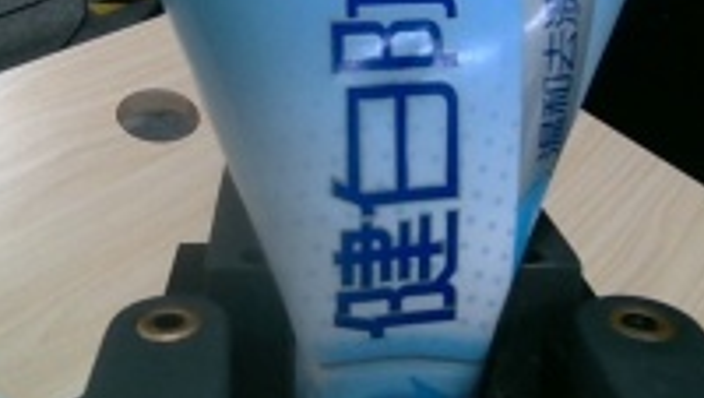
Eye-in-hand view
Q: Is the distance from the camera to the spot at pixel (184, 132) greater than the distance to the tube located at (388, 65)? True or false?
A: true
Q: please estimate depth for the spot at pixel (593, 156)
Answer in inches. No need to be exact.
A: Looks like 20 inches.
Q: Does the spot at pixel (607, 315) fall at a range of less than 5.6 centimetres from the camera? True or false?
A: false
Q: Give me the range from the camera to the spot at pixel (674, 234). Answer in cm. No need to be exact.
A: Roughly 48 centimetres from the viewpoint.
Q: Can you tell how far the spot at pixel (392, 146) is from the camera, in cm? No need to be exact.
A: About 6 centimetres.
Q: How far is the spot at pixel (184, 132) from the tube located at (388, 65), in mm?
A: About 403 millimetres, straight-line.
